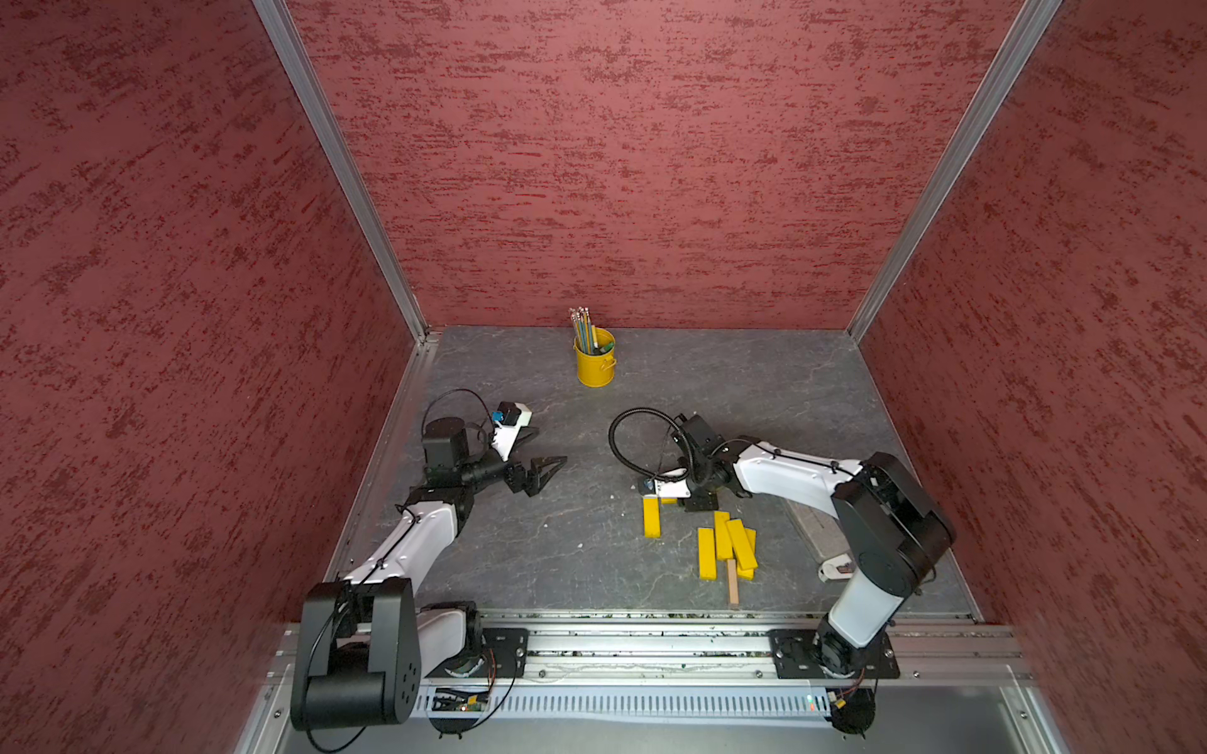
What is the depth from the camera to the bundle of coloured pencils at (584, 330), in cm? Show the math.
Real size ~ 11.4 cm
Edges: (578, 306), (589, 354)
Apparent size = sqrt((589 - 578)**2 + (354 - 306)**2) = 49 px
Focal length ~ 450 px
Depth = focal length * real size / apparent size = 450 * 11.4 / 49 = 104.7 cm
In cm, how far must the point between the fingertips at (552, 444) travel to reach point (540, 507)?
16.9
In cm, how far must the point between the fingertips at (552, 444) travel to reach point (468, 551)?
26.9
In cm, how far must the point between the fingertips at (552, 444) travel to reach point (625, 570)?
27.1
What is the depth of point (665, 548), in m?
0.870
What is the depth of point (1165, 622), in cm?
56.3
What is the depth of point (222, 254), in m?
0.647
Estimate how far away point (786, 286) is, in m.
1.151
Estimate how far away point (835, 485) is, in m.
0.515
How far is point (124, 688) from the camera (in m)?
0.522
